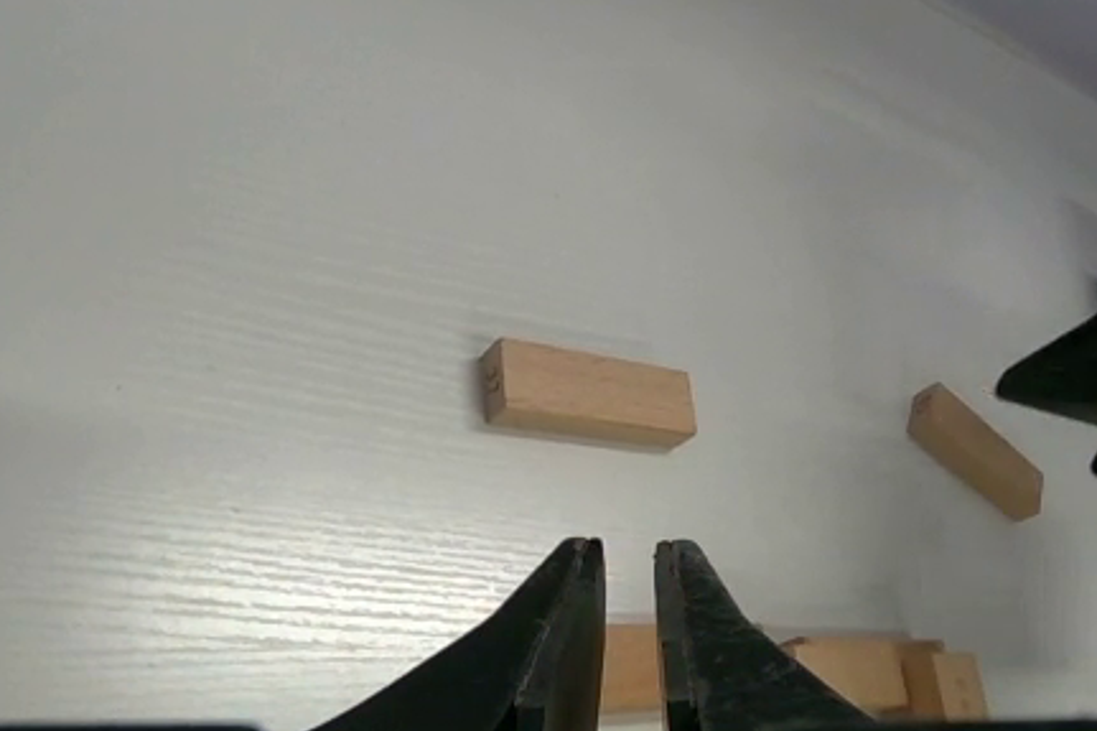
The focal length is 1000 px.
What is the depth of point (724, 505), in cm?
36.5
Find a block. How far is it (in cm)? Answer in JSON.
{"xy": [540, 388], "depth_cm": 31.8}
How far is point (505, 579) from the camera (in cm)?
30.0
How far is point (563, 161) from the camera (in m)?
0.382
